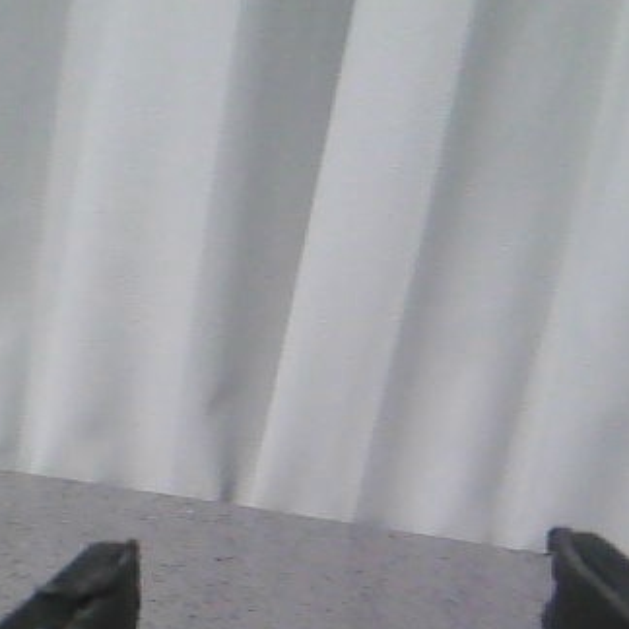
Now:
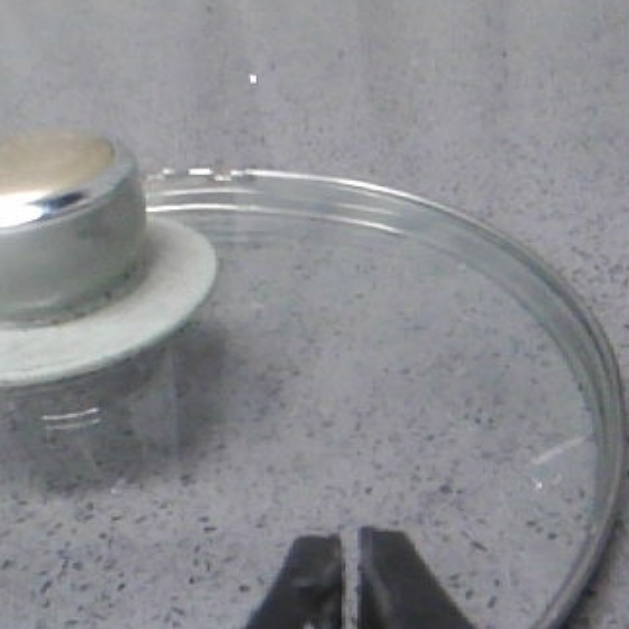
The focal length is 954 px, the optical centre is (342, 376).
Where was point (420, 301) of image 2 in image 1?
out of view
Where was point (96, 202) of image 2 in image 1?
out of view
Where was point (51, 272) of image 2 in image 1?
out of view
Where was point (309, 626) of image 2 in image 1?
on the gripper
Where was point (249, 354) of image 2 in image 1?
out of view
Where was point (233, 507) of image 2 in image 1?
out of view
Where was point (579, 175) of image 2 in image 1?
out of view
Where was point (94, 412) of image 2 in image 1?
out of view
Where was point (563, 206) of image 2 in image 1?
out of view
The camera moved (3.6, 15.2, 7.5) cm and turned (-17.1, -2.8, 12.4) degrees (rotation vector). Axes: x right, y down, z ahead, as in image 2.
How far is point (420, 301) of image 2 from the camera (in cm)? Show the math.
Match in image 1: out of view, so can't triangulate
Estimated depth ≈ 26.5 cm
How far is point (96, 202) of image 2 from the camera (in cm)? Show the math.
Match in image 1: out of view, so can't triangulate
Estimated depth ≈ 19.5 cm
